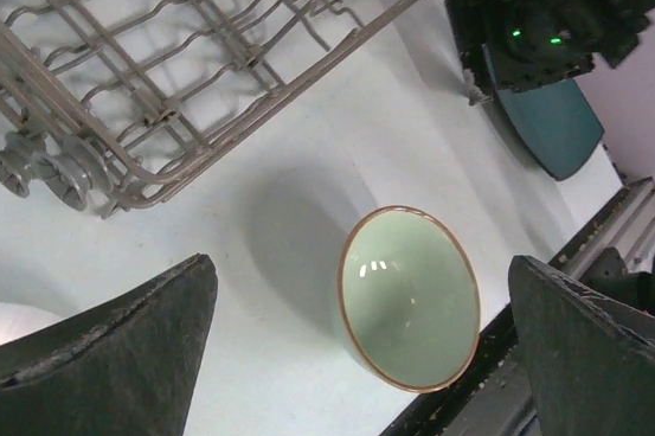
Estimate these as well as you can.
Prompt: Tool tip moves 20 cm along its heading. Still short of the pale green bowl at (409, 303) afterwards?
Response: no

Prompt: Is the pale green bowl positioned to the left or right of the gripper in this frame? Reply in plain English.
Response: Right, as far as I can tell.

